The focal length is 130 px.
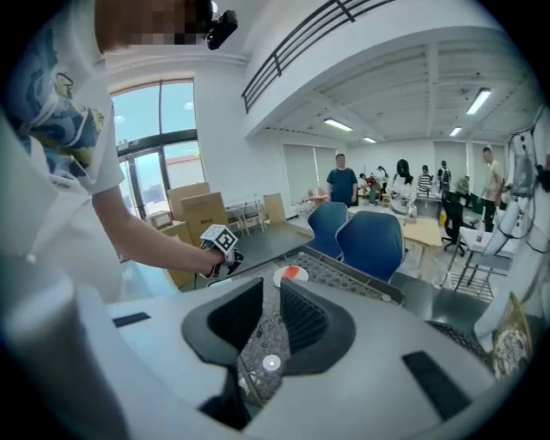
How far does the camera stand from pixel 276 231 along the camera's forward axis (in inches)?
119.70

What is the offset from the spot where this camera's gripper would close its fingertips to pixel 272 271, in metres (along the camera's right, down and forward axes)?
(-0.001, 0.230, 0.535)

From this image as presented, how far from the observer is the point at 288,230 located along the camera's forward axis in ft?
9.836

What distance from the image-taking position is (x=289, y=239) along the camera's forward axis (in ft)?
8.327

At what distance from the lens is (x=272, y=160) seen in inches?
145.92

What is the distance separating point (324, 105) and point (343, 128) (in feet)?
3.426

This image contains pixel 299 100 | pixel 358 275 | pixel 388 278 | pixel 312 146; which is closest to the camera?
pixel 358 275

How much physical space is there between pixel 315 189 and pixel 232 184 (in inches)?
96.20

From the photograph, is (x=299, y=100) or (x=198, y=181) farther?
(x=198, y=181)

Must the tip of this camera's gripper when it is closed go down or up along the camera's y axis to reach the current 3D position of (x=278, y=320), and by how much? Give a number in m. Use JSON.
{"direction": "down", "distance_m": 0.298}

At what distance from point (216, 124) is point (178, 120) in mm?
1040

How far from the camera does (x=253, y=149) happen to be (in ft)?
11.043

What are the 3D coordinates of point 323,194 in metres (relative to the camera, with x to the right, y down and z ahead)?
(1.695, -0.754, 4.276)

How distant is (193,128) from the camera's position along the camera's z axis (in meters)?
2.670

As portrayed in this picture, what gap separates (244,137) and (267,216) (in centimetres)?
232.0

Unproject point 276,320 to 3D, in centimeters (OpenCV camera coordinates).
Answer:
(0.7, 35.0, 37.0)

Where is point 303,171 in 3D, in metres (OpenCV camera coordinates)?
(1.054, -1.613, 4.441)

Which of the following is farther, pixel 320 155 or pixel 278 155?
pixel 320 155

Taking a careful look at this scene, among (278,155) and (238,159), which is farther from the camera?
(278,155)

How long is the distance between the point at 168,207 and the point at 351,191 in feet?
13.994

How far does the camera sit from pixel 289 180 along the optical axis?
163.19 inches

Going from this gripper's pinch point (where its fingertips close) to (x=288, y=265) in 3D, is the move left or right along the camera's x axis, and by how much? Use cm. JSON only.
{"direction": "right", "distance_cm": 8.3}

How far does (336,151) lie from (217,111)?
16.477ft

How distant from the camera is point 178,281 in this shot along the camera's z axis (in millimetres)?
1360

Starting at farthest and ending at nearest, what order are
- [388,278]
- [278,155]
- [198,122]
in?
[278,155], [198,122], [388,278]

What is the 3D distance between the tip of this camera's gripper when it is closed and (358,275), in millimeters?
565

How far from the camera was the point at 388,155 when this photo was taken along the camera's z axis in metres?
3.693
